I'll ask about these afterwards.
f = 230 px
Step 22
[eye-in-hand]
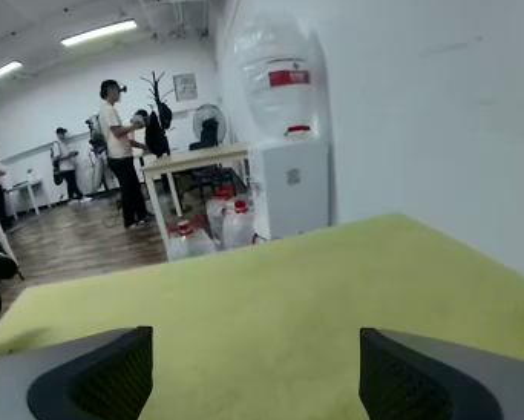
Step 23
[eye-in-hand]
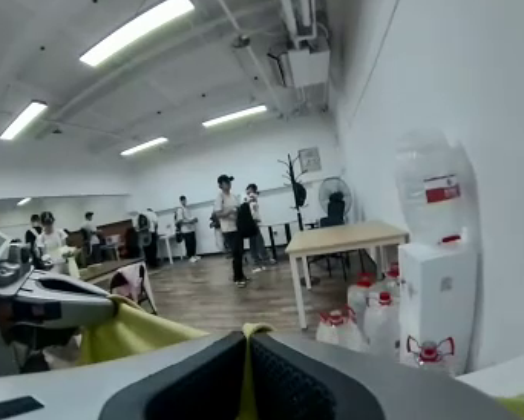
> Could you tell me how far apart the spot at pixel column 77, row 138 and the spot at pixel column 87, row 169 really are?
About 731 mm.
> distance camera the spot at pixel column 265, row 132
About 5016 mm.
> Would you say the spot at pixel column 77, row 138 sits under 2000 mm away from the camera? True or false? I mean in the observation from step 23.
False.
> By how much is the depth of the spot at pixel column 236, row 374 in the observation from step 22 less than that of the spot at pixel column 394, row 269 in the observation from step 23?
1428 mm.
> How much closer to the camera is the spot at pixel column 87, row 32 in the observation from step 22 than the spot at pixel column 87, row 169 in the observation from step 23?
1996 mm.
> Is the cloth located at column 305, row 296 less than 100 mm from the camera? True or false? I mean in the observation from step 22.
False.
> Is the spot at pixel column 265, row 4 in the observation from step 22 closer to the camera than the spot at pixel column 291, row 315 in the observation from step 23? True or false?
True.
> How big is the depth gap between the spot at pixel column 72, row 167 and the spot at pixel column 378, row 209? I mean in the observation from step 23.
About 1598 mm.
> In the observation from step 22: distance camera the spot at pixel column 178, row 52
About 3911 mm.
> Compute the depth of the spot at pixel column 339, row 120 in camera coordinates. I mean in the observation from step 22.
About 800 mm.
